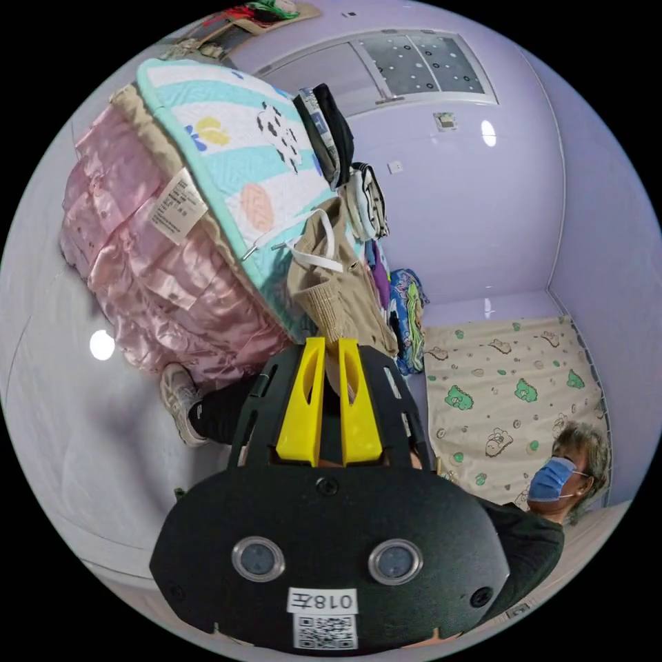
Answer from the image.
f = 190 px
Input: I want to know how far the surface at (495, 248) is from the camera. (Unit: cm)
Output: 166.7 centimetres
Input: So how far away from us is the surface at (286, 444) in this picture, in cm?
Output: 6.4 centimetres
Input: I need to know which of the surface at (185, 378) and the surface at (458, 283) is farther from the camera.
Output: The surface at (458, 283)
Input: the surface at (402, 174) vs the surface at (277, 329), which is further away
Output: The surface at (402, 174)
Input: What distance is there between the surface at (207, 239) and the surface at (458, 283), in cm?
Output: 272.1 centimetres
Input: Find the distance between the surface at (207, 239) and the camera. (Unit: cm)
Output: 22.0 centimetres
